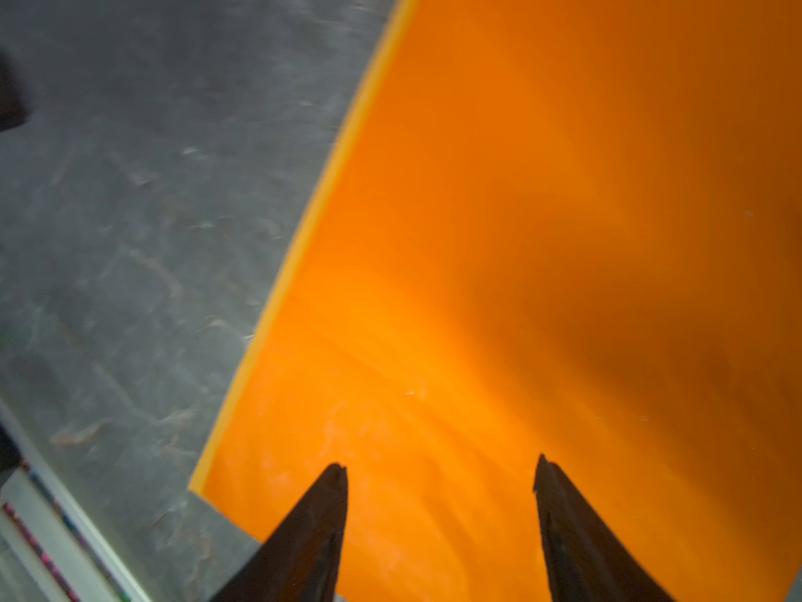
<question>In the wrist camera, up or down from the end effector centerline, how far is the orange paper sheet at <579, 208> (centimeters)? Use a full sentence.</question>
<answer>The gripper-frame vertical offset from the gripper line to the orange paper sheet at <579, 208> comes out to 4.4 centimeters up.</answer>
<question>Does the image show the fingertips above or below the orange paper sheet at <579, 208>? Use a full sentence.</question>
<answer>The fingertips appear below the orange paper sheet at <579, 208> in the image.</answer>
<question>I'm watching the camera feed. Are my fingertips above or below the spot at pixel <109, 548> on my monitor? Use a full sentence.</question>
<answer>In the 2D image, the fingertips are above the spot at pixel <109, 548>.</answer>
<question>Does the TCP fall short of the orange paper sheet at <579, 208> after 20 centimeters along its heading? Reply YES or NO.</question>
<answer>NO</answer>
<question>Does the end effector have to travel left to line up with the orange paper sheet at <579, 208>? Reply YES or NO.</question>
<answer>NO</answer>
